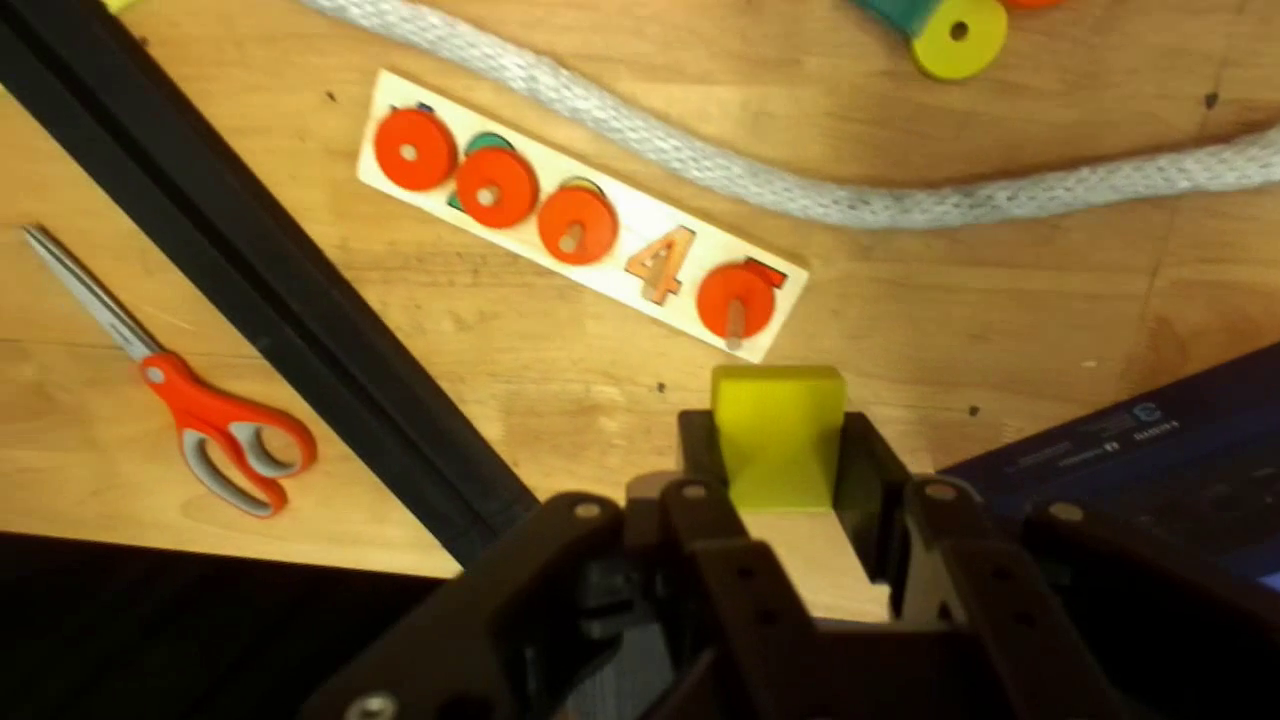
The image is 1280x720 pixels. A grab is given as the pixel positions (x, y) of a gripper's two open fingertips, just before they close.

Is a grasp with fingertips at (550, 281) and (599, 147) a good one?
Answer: Yes

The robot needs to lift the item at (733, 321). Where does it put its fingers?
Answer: [[553, 288], [612, 147]]

